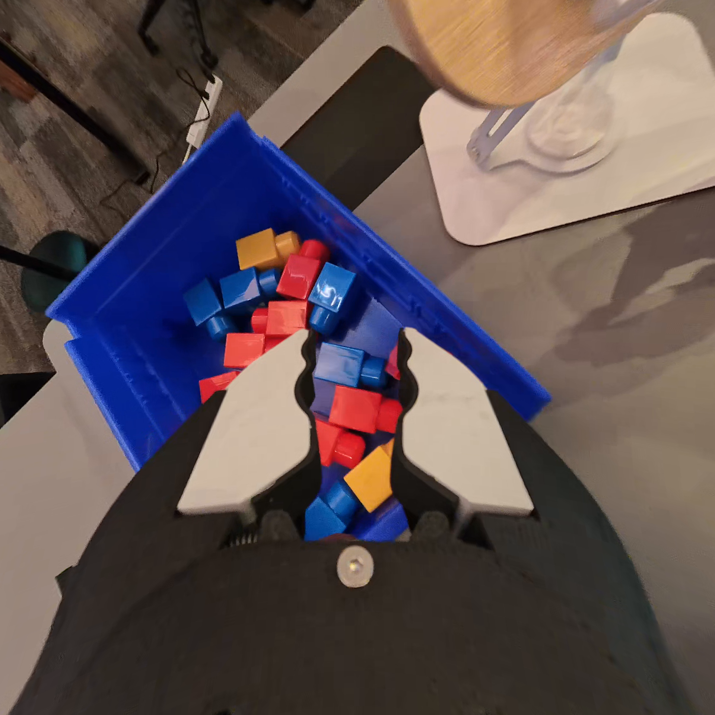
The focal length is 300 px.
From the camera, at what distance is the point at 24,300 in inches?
51.05

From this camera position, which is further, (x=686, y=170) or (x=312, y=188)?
(x=686, y=170)

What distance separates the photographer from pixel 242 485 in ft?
0.21

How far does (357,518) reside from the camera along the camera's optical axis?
24.6 cm

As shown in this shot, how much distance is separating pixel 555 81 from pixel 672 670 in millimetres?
168

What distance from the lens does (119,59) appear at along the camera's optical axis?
4.962ft

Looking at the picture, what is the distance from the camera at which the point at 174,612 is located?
0.144 feet

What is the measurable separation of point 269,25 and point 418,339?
194.3 cm

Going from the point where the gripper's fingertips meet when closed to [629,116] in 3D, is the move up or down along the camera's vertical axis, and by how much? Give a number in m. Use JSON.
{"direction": "up", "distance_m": 0.192}

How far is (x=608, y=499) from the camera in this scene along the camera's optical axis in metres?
0.22

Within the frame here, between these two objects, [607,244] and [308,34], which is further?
[308,34]

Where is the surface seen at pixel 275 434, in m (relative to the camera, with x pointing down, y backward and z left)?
(0.020, -0.077, 0.021)

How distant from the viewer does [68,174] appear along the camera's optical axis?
1469 mm

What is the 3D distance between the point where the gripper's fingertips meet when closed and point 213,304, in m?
0.20

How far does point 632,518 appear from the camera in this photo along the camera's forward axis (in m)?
0.21

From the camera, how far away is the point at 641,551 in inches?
8.32

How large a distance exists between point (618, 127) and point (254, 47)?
173.7 cm

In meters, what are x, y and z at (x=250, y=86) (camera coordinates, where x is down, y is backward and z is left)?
(-1.176, -1.302, 0.465)

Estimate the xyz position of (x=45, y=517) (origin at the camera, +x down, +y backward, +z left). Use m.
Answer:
(0.204, -0.382, 0.398)

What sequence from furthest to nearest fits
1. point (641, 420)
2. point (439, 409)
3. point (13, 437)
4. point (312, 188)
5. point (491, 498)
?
1. point (13, 437)
2. point (641, 420)
3. point (312, 188)
4. point (439, 409)
5. point (491, 498)

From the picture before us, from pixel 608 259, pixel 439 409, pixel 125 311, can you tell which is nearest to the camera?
pixel 439 409

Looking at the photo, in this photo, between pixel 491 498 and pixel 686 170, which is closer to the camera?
pixel 491 498

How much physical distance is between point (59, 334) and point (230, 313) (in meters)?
0.25

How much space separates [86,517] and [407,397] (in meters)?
0.48

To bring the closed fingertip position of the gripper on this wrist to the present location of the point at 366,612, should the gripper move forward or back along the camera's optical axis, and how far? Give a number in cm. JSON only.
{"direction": "back", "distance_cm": 9.9}

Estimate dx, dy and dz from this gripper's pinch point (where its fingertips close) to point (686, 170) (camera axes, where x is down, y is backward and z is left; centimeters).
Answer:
(-13.7, -9.4, -26.0)

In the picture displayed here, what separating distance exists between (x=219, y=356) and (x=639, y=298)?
1.219 feet
